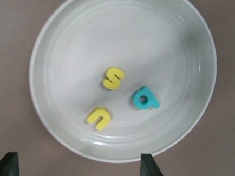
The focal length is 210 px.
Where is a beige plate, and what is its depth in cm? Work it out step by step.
Pixel: (83, 22)
Endpoints: (32, 100), (212, 40)
Apparent size = √((212 − 32)² + (100 − 40)²) = 190 px
Actual size ≈ 19.8 cm
Depth = focal length × actual size ÷ apparent size = 210 × 19.8 ÷ 190 = 21.9 cm
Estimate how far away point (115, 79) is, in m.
0.235
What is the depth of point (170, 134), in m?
0.255
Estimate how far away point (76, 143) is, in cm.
24.3
